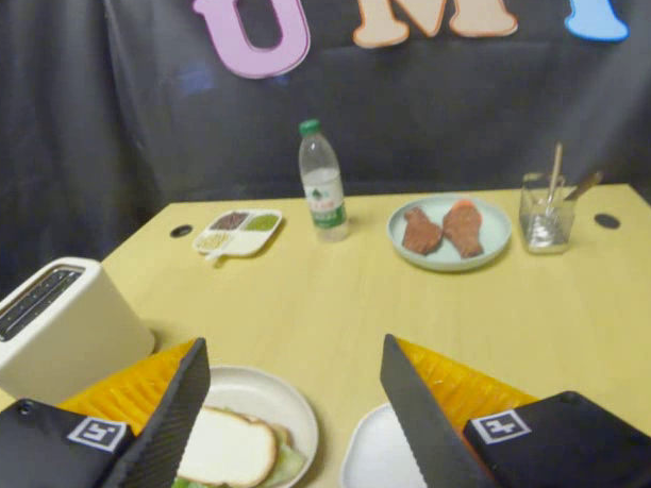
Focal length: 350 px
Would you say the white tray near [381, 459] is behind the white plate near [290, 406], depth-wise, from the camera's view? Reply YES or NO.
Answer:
NO
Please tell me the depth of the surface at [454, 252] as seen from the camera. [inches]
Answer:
roughly 20.6in
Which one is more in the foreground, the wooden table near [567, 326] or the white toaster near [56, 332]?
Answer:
the white toaster
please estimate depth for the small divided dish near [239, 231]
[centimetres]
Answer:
roughly 66.7cm
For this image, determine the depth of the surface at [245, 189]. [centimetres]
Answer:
roughly 89.9cm
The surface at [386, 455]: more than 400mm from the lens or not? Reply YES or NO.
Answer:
NO
